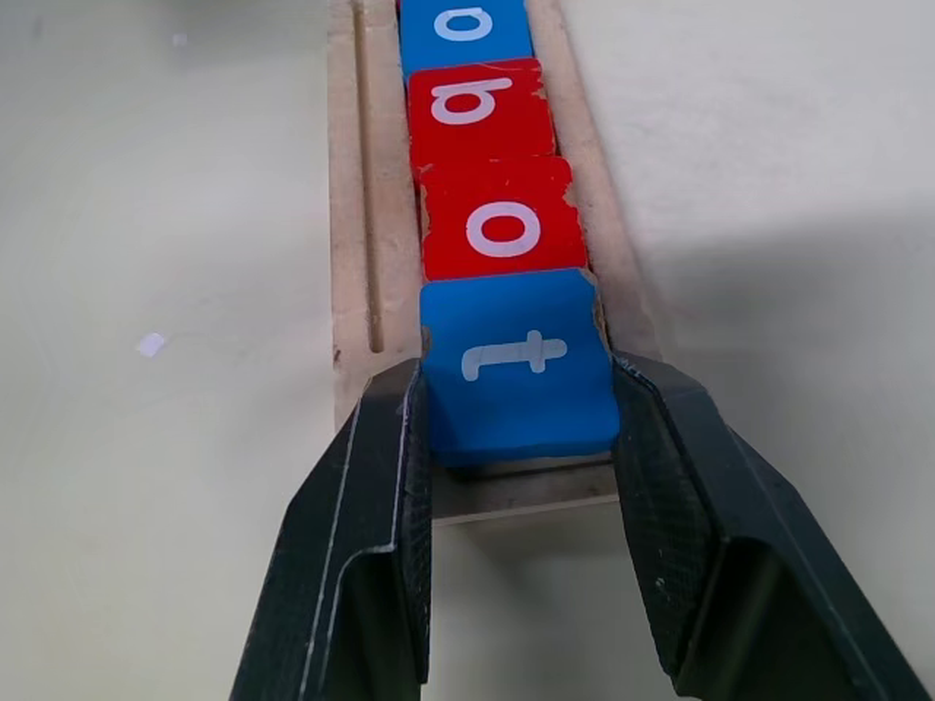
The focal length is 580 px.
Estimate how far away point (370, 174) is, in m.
0.126
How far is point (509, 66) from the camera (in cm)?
13.2
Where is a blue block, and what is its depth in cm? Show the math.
Location: (517, 361)
Opposite edges: (425, 375), (610, 358)
Size in pixels = √((610 − 425)² + (375 − 358)²) = 186 px
Physical size ≈ 3.0 cm
Depth = focal length × physical size / size in pixels = 580 × 3.0 / 186 = 9.4 cm
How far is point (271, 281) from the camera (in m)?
0.123
